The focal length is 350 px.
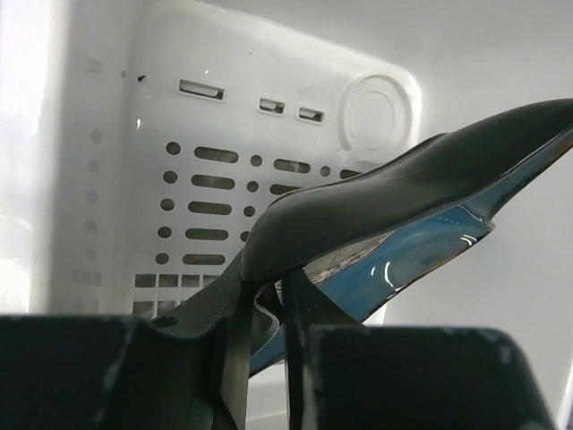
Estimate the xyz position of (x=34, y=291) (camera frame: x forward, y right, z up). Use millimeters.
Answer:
(210, -152, -45)

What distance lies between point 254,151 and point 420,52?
14.1cm

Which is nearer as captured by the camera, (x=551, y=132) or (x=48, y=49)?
(x=551, y=132)

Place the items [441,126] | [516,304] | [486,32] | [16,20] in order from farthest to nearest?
[441,126] → [516,304] → [486,32] → [16,20]

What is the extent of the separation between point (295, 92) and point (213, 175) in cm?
8.3

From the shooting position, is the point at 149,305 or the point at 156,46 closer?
the point at 156,46

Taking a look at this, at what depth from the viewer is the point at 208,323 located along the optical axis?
0.244 feet

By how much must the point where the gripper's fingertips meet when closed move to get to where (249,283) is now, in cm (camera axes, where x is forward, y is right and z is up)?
(-4.2, -0.5, -0.3)

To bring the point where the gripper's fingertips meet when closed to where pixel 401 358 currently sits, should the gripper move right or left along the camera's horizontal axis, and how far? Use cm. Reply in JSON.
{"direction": "right", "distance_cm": 1.7}

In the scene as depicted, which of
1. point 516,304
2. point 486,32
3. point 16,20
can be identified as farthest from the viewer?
point 516,304

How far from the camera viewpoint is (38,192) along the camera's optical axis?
0.660 feet

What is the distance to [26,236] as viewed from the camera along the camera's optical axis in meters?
0.203

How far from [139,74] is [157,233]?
9.9cm

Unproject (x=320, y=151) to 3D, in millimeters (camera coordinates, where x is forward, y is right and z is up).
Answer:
(270, 27, 50)

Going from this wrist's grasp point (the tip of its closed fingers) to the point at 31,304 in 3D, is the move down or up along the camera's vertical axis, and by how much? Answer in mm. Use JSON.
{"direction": "down", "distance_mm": 34}

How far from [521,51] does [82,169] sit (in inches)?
10.96

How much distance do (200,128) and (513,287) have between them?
23.6 cm

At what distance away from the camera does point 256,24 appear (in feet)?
0.753

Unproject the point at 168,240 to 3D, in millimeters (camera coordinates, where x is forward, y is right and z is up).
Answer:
(235, -78, -16)

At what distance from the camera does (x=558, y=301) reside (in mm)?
214

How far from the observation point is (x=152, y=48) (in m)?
0.209

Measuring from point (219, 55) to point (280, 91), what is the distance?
0.156ft

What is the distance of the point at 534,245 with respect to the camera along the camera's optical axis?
0.225 metres

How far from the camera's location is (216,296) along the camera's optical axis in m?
0.094

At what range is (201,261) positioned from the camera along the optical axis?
248mm

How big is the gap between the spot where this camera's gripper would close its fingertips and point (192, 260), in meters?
0.113

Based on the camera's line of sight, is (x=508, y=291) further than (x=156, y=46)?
Yes
